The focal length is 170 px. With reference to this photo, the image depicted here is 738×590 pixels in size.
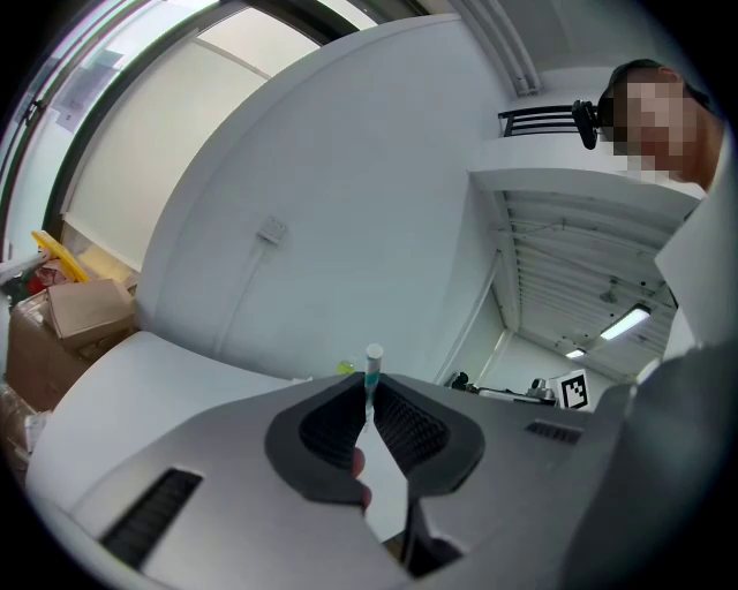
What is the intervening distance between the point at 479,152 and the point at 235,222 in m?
1.682

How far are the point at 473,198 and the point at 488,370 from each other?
5.923 meters

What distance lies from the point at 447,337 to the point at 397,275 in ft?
3.562

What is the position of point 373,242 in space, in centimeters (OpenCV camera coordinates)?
(1.6, -24.1, 79.9)

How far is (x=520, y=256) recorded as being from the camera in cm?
210.1

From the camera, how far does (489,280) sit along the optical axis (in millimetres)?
1889

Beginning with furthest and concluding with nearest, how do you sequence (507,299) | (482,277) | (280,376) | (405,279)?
1. (507,299)
2. (482,277)
3. (405,279)
4. (280,376)

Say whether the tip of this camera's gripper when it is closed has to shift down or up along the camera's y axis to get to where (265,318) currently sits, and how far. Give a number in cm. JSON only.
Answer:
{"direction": "down", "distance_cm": 4.4}

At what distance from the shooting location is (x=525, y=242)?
1.794 meters

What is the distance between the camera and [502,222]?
1.460 m

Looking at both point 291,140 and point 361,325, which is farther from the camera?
point 361,325

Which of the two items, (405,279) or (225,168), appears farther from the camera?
(405,279)

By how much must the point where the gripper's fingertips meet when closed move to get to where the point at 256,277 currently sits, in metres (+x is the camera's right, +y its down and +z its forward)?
(-0.411, -0.113, 0.448)

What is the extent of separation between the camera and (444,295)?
1.343 m

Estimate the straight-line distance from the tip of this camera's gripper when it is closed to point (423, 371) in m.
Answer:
1.678

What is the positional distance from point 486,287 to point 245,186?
7.647 feet

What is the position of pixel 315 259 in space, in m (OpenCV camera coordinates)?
(-0.215, -0.135, 0.668)

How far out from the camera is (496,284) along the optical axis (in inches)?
111.04

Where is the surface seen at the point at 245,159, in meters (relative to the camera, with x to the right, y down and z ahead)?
(-0.403, -0.435, 0.407)

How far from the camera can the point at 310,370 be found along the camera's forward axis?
804 mm

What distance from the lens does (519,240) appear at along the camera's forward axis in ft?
6.032

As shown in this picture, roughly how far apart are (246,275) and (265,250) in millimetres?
113

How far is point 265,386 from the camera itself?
0.506 metres

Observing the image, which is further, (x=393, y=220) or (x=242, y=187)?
(x=393, y=220)

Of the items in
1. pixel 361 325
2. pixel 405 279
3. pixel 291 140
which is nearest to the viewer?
pixel 291 140

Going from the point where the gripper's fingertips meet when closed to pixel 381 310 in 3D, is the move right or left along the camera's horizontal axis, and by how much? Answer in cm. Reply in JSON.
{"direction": "right", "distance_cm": 5.6}

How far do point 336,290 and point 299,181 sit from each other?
46.4 centimetres
